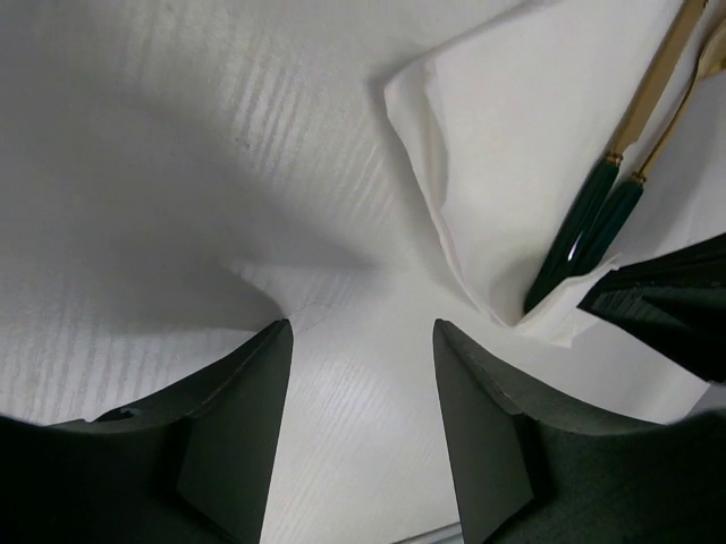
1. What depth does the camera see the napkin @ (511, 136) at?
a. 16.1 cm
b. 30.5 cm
a. 16.1 cm
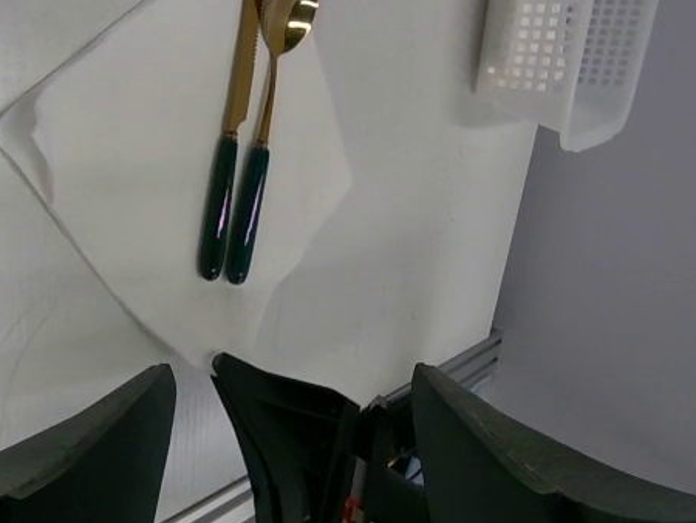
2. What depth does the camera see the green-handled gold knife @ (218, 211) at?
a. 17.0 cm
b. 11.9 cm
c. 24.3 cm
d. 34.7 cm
d. 34.7 cm
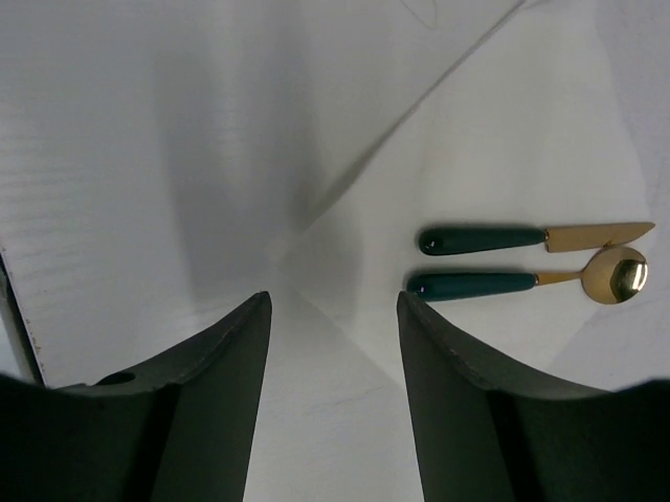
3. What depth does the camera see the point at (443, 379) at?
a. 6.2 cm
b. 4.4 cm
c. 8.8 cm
c. 8.8 cm
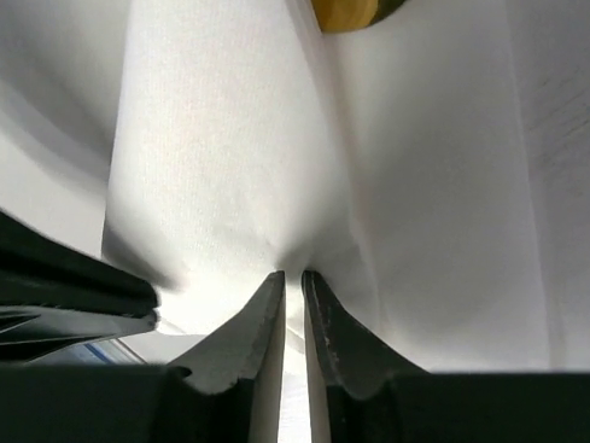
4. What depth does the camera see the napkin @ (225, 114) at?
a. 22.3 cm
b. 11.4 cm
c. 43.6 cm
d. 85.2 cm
b. 11.4 cm
